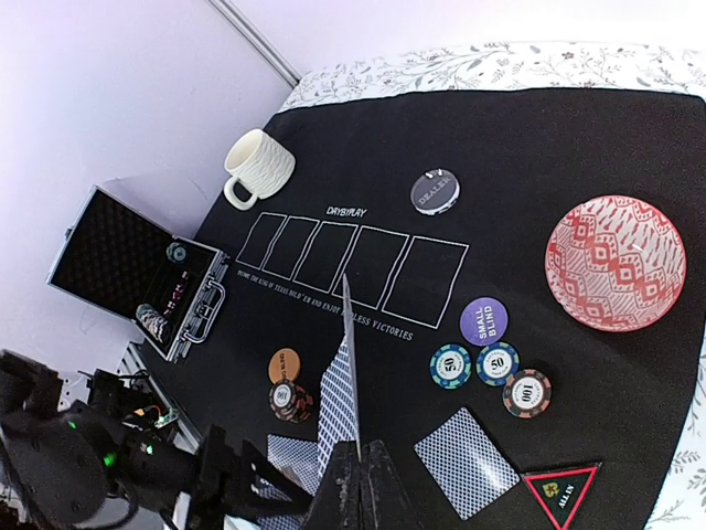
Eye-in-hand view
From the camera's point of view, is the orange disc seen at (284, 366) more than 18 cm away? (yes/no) Yes.
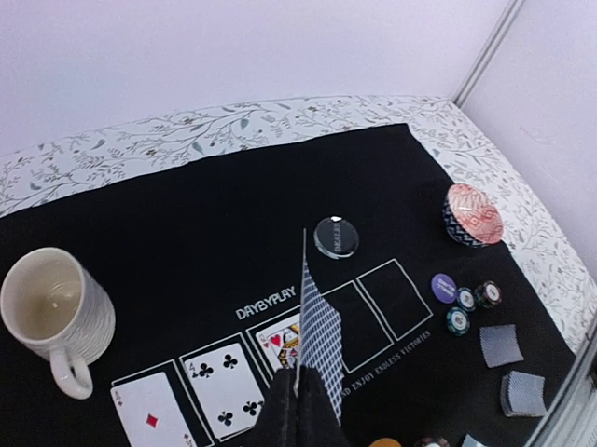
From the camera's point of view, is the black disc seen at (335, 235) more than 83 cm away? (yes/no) No.
